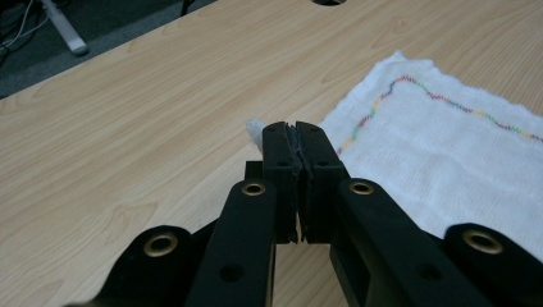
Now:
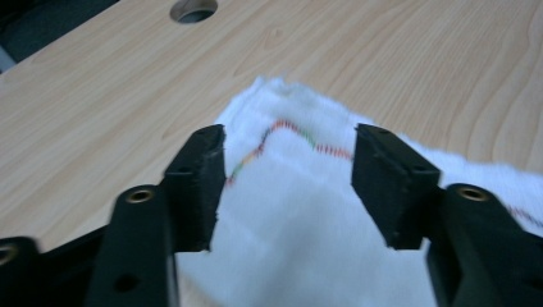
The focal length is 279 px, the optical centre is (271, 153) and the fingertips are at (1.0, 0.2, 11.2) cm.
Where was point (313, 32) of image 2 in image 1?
[432, 26]
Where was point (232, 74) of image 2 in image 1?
[370, 47]
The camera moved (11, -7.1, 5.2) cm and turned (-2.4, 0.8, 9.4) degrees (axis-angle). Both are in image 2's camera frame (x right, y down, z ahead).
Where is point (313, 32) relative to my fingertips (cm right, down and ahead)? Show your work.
Same point in image 1: (432, 26)
Lens distortion: small
With the camera's turn undone = (432, 26) rotated by (2.4, -0.8, -9.4) degrees = (406, -12)
Disparity in x = 406 − 313 = 93 px
Pixels from centre = 406 − 271 = 135 px
Depth = (focal length × move right − pixels from centre × move ahead) ÷ disparity = (279 × 11 − 135 × 5.2) ÷ 93 = (3069 − 702) ÷ 93 = 2367 ÷ 93 = 25.5 cm
Right of the camera = (x − centre x) × depth ÷ focal length = (313 − 271) × 25.5 ÷ 279 = 3.8 cm
Down from the camera = (y − centre y) × depth ÷ focal length = (32 − 153) × 25.5 ÷ 279 = -11.1 cm
From the fingertips = (right, down, depth) − fingertips = (3.8, -11.1, 25.5) − (1.0, 0.2, 11.2) = (2.8, -11.3, 14.3) cm
Would closing now pinch that exact spot? no
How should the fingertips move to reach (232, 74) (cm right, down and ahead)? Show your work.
Same point in image 1: (370, 47)
Lens distortion: small
With the camera's turn undone = (370, 47) rotated by (2.4, -0.8, -9.4) degrees = (348, 19)
Disparity in x = 348 − 232 = 116 px
Pixels from centre = 348 − 271 = 77 px
Depth = (focal length × move right − pixels from centre × move ahead) ÷ disparity = (279 × 11 − 77 × 5.2) ÷ 116 = (3069 − 400.4) ÷ 116 = 2668.6 ÷ 116 = 23.0 cm
Right of the camera = (x − centre x) × depth ÷ focal length = (232 − 271) × 23.0 ÷ 279 = -3.2 cm
Down from the camera = (y − centre y) × depth ÷ focal length = (74 − 153) × 23.0 ÷ 279 = -6.5 cm
From the fingertips = (right, down, depth) − fingertips = (-3.2, -6.5, 23.0) − (1.0, 0.2, 11.2) = (-4.2, -6.7, 11.8) cm
Would closing now pinch that exact spot? no
